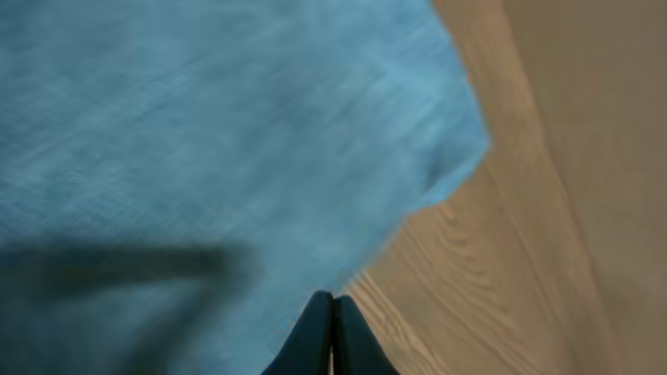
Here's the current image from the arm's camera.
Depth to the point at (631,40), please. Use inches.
14.8 inches
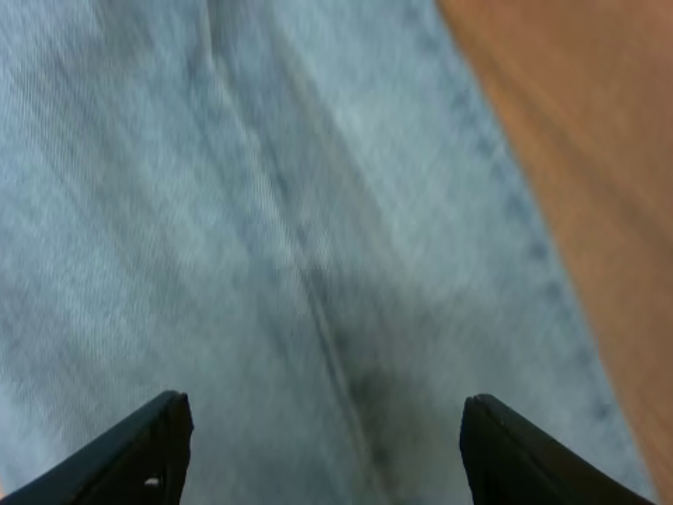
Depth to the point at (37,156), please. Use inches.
7.5 inches
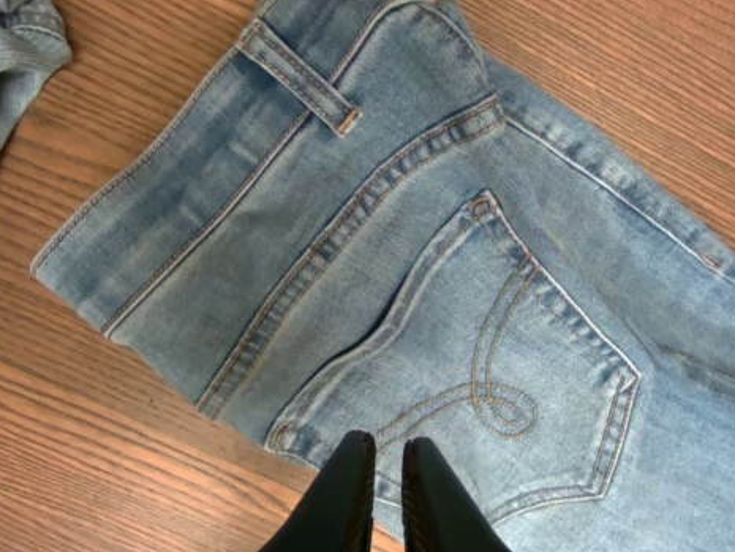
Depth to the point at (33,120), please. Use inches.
9.7 inches
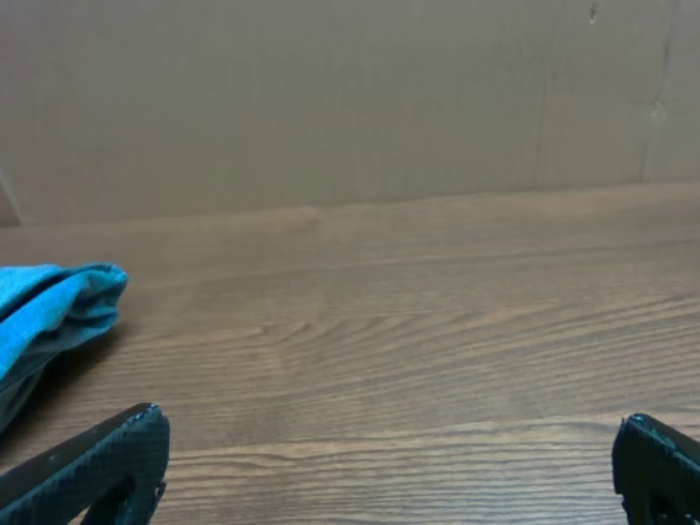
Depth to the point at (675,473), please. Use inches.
2.8 inches
